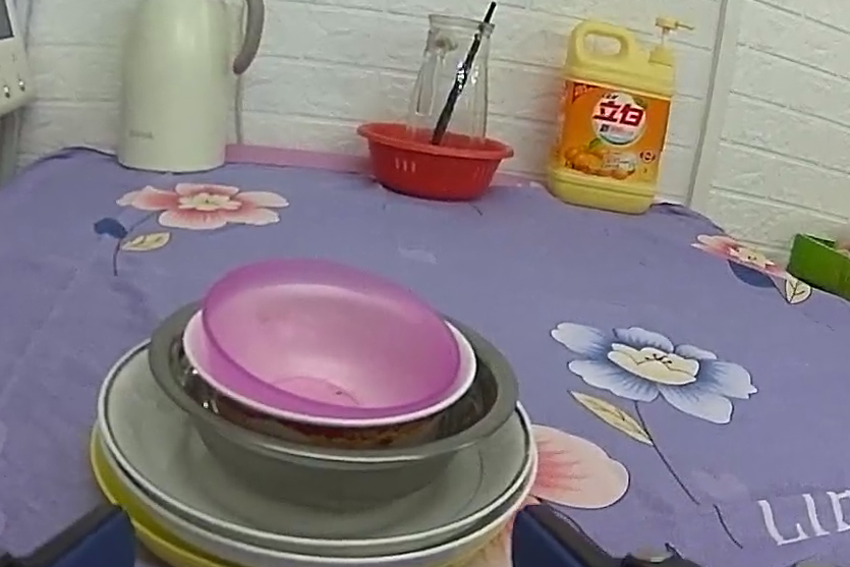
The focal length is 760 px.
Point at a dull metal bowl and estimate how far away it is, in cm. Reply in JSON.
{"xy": [327, 461], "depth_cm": 24.0}
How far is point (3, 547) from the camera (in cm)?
25.8
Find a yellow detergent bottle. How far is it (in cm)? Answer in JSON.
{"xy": [617, 120], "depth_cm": 88.8}
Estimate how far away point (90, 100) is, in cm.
93.3
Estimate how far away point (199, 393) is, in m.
0.26
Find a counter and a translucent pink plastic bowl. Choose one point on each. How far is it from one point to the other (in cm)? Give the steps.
Counter: pixel (785, 410), depth: about 43.8 cm
Translucent pink plastic bowl: pixel (327, 339), depth: about 32.6 cm
Offset across the image: about 29.7 cm
Depth offset = 43.8 - 32.6 = 11.2 cm
Straight-line distance = sqrt(offset across the image^2 + depth offset^2) = sqrt(29.7^2 + 11.2^2) = 31.7 cm
